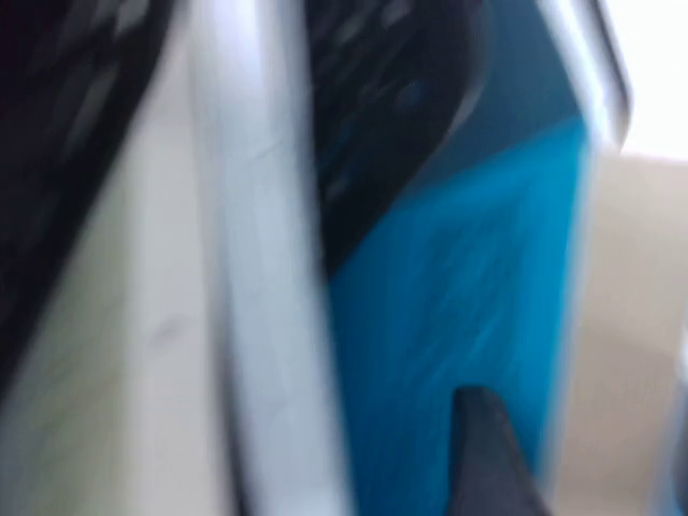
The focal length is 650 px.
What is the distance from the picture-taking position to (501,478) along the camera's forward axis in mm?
81

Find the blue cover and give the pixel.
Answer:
(462, 290)

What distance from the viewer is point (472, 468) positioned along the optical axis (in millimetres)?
84

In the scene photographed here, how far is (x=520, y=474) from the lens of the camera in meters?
0.082

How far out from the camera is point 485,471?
0.083m

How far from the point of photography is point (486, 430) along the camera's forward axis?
3.67 inches
